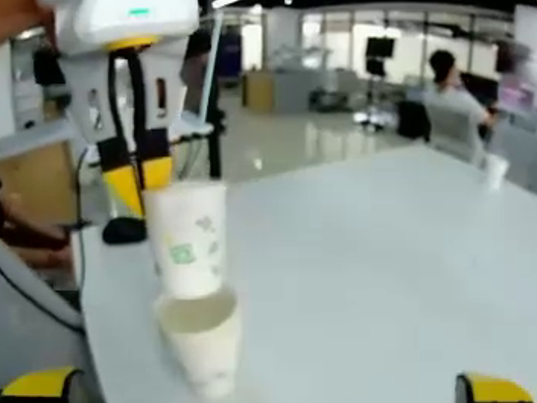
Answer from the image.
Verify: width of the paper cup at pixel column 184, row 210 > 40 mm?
Yes.
